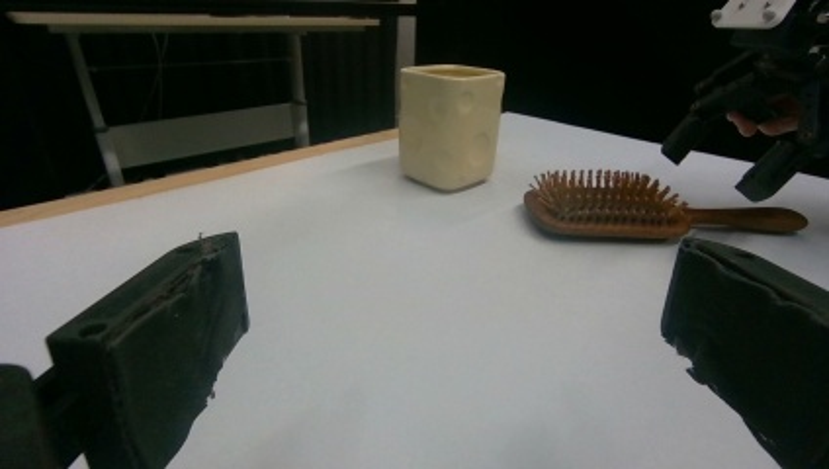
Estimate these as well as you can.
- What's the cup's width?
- 4 inches
